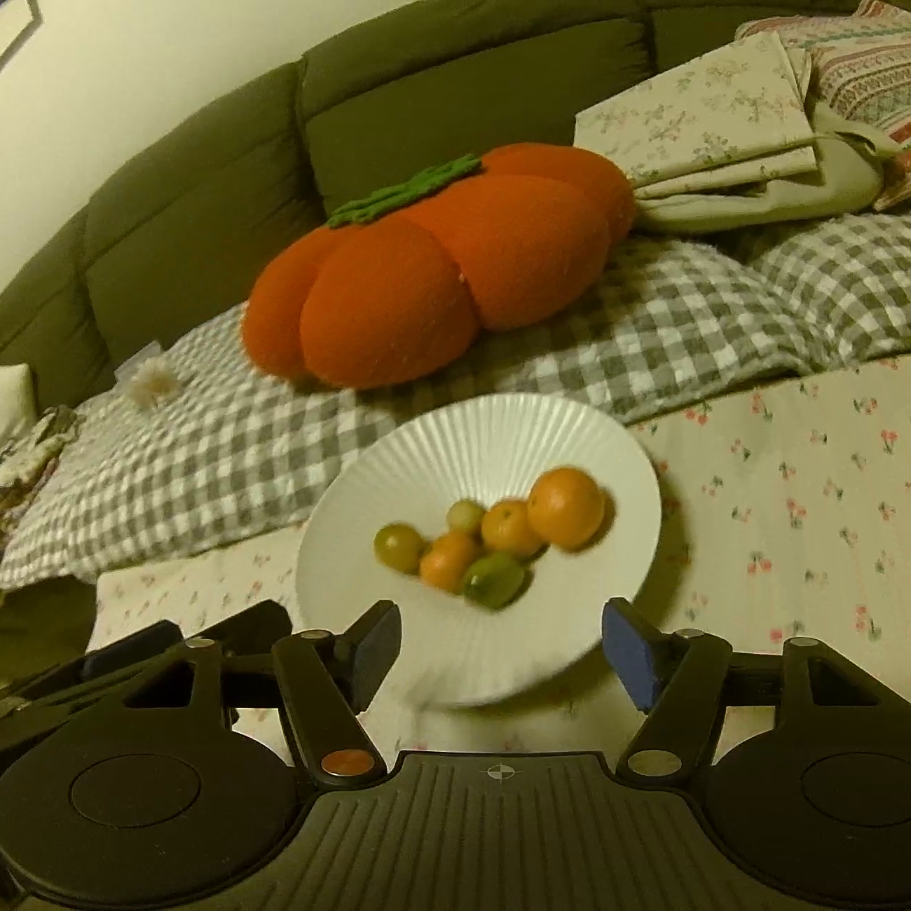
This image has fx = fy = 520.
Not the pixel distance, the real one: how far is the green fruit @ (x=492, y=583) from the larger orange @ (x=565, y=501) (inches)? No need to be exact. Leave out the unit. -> 2
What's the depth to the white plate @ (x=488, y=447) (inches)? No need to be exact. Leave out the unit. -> 13
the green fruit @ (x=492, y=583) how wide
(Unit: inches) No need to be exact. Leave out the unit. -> 1
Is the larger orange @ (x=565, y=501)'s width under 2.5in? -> Yep
